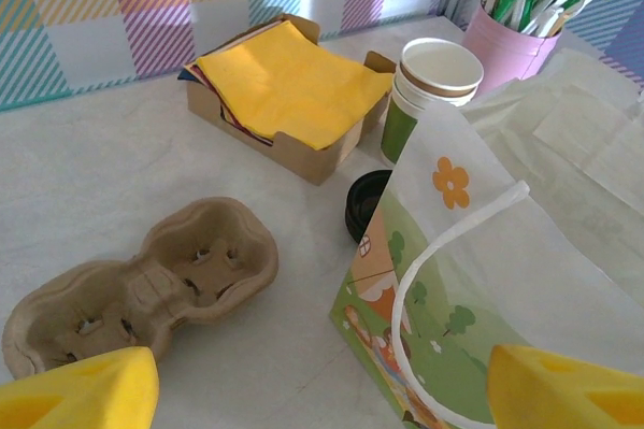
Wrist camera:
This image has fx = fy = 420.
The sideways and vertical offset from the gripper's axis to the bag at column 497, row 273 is 7.8cm to the right and 3.4cm down.
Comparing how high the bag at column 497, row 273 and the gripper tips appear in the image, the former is higher.
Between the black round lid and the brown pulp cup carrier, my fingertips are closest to the brown pulp cup carrier.
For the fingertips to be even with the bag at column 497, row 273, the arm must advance 8.5cm.
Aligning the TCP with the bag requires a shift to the right.
